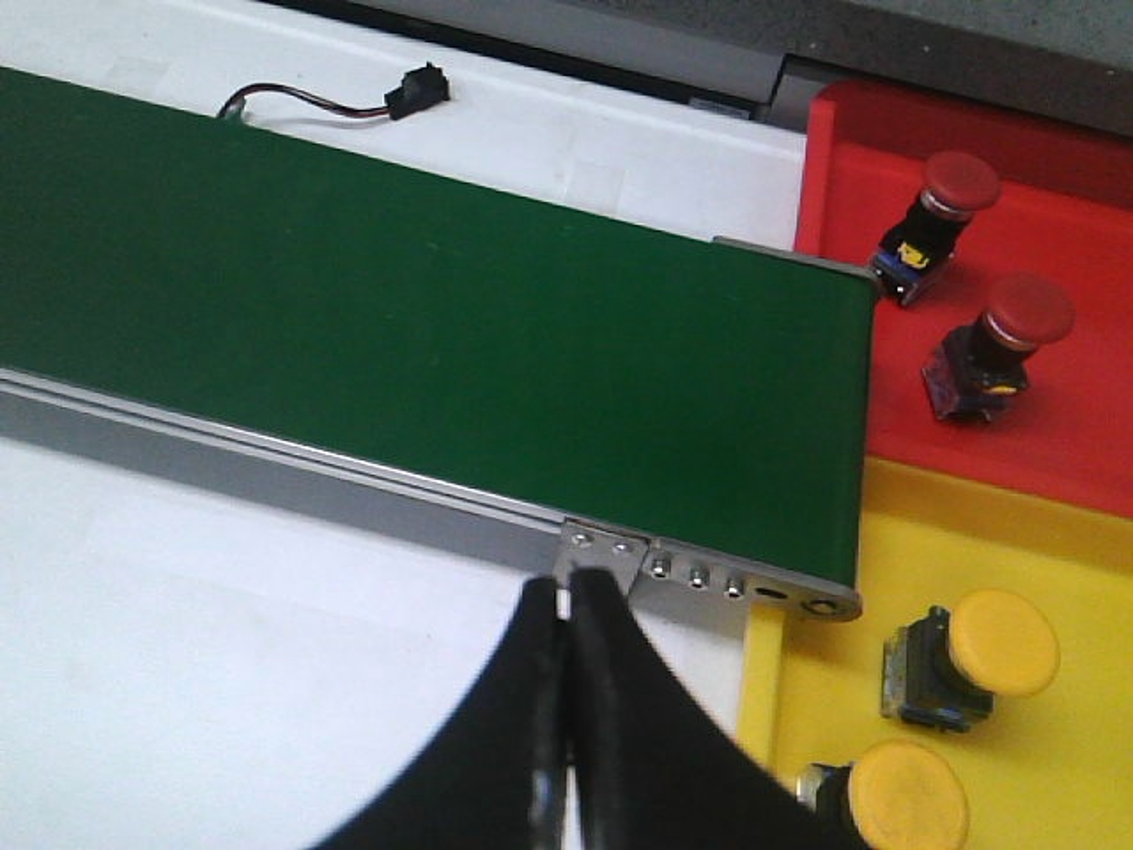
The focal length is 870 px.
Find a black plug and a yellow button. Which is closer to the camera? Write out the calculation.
Black plug: at (422, 89), depth ≈ 51.8 cm
Yellow button: at (1001, 641), depth ≈ 30.5 cm
Compare the depths: 30.5 < 51.8
Closer to the camera: yellow button
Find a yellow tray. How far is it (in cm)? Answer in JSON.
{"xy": [1045, 769], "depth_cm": 35.8}
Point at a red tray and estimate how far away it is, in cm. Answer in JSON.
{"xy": [1059, 222], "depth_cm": 52.2}
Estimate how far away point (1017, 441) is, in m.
0.43
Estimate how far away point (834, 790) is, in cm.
30.6
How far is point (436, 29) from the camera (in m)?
0.56
